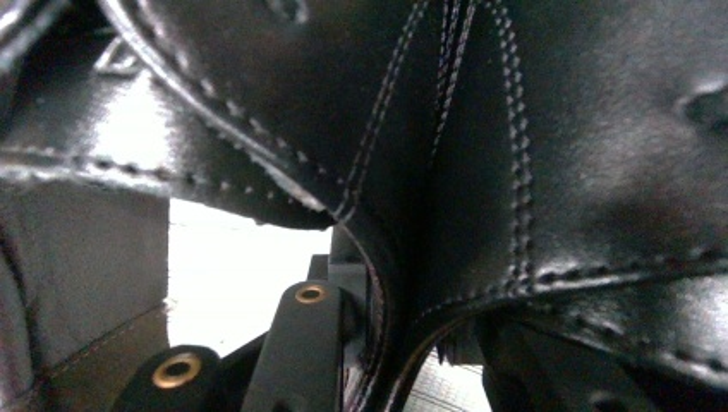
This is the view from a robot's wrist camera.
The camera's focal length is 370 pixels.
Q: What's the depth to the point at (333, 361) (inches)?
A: Around 2.3 inches.
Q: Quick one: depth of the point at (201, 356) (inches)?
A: Roughly 2.3 inches.
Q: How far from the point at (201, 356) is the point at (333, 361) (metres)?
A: roughly 0.021 metres
